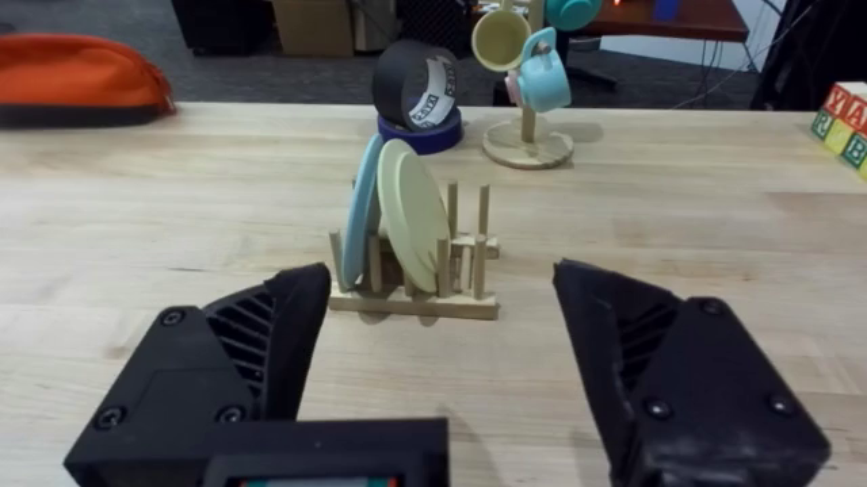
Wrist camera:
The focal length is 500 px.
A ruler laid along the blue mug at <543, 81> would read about 6.8 centimetres.
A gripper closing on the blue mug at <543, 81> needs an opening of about 4.1 centimetres.
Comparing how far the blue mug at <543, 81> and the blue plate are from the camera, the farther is the blue mug.
